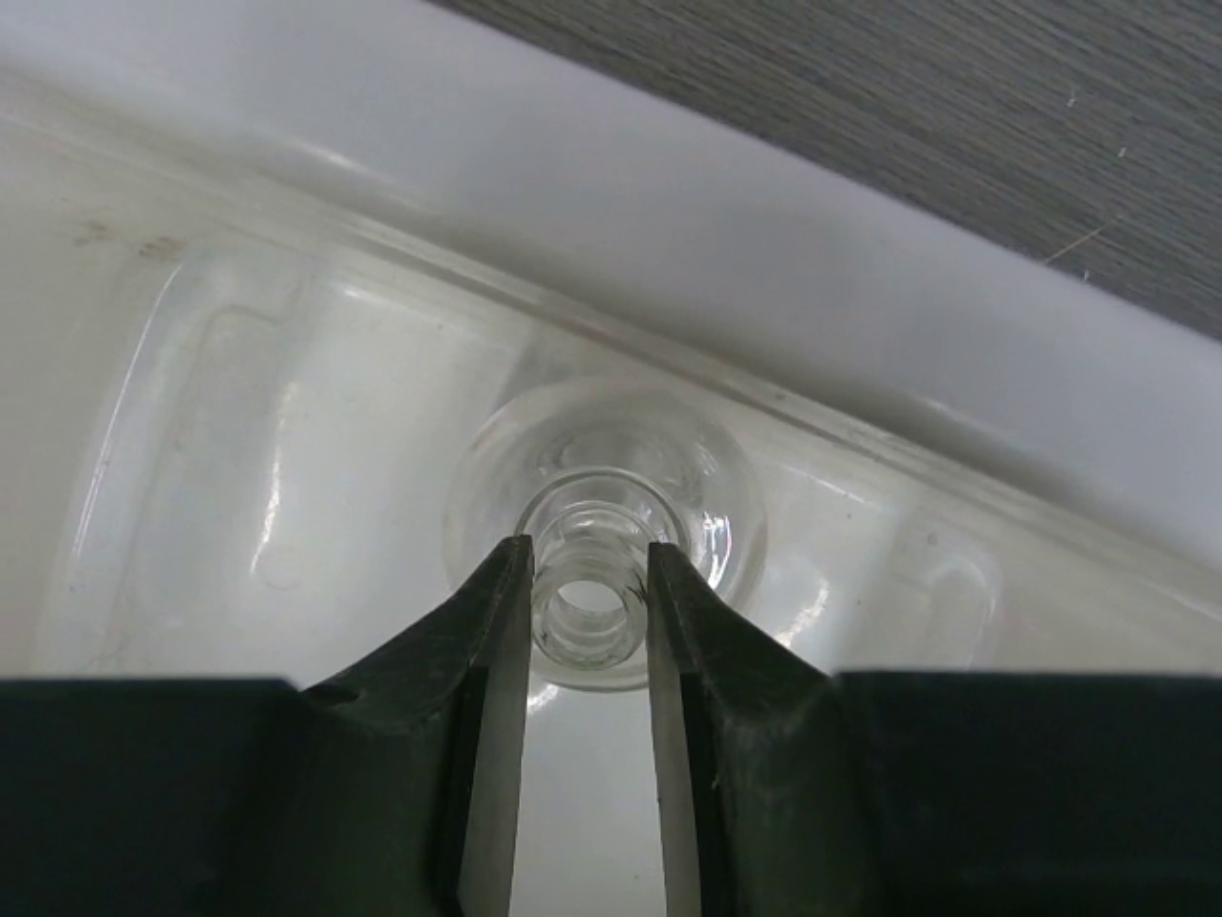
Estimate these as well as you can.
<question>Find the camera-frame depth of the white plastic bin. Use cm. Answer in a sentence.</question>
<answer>It's 23 centimetres away.</answer>
